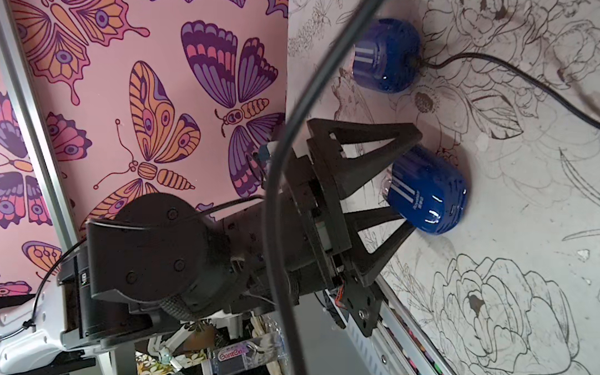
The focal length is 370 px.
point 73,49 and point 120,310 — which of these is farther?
point 73,49

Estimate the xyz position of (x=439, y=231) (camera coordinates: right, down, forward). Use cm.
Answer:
(10.5, 3.1, 28.2)

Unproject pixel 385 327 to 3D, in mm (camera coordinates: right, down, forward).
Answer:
(96, 148, 421)

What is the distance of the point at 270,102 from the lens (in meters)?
0.719

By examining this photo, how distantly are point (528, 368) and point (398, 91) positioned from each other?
0.697ft

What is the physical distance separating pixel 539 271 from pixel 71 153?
2.214ft

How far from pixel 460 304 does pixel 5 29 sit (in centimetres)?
63.3

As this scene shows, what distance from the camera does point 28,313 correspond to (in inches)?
11.63

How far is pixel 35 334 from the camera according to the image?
285mm

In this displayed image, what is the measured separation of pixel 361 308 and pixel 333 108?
22.9cm

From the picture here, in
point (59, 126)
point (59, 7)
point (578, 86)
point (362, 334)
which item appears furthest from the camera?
point (59, 126)

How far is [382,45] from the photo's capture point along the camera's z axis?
30.4 centimetres

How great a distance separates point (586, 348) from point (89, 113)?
67.5cm

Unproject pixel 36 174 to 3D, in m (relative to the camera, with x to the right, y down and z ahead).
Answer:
(-0.429, -0.019, 0.602)

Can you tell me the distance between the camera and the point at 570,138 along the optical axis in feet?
0.682

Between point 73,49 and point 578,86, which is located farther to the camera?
point 73,49

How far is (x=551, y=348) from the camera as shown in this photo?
0.761 ft

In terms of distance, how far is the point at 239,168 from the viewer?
2.488 ft

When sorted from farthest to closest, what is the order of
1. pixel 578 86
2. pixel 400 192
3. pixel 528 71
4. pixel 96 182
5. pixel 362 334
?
pixel 96 182 > pixel 362 334 > pixel 400 192 > pixel 528 71 > pixel 578 86

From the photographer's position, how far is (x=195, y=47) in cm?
62.7

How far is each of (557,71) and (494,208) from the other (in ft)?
0.289

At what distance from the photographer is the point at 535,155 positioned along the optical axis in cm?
22.8

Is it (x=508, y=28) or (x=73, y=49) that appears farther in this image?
(x=73, y=49)
